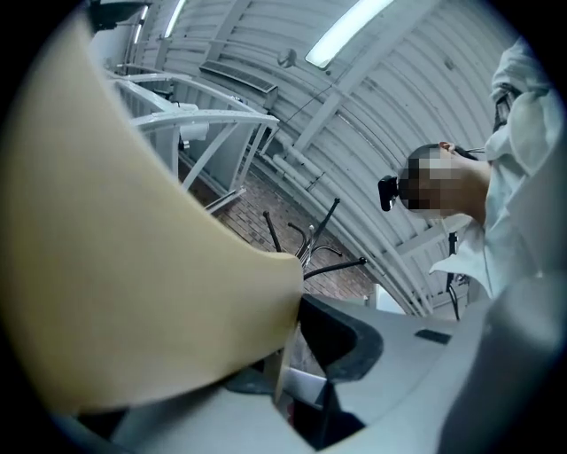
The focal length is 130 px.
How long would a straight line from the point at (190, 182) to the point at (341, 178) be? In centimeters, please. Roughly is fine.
It's about 152 centimeters.
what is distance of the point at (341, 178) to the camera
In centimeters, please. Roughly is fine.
About 147 centimeters from the camera.
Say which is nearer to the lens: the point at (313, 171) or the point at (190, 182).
Should be the point at (190, 182).
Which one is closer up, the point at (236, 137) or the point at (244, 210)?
Pretty sure it's the point at (236, 137).
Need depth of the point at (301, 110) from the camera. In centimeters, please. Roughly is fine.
Estimated at 120 centimeters.
